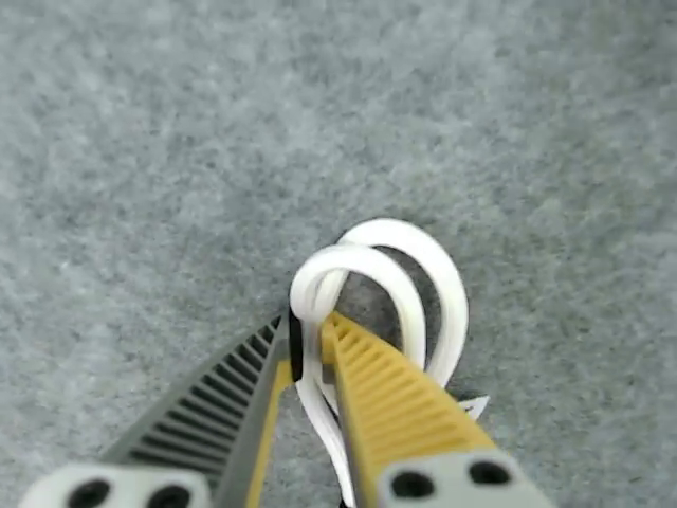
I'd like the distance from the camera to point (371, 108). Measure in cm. Around 9.2 cm.
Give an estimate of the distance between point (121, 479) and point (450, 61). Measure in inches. Around 3.4 in.
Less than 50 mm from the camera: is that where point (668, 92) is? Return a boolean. False
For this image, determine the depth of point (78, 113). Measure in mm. Around 93 mm.
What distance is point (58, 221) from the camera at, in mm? Around 104 mm.
